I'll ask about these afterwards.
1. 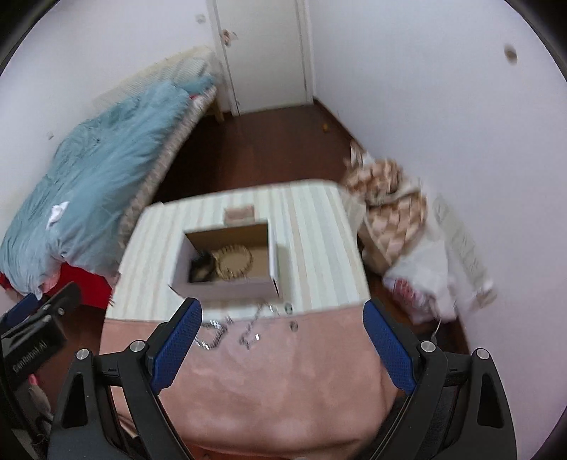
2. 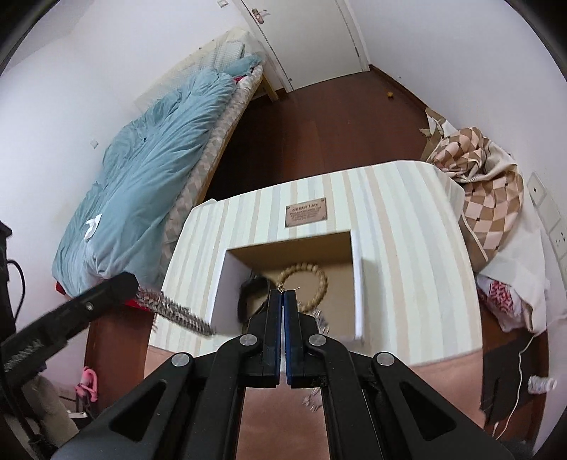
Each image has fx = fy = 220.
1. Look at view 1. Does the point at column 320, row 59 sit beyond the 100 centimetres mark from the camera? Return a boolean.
true
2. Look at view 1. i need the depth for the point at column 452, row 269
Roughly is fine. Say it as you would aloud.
sixty-two centimetres
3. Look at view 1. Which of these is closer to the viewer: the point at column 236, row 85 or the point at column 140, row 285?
the point at column 140, row 285
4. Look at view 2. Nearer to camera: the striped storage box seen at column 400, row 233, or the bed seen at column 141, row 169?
the striped storage box
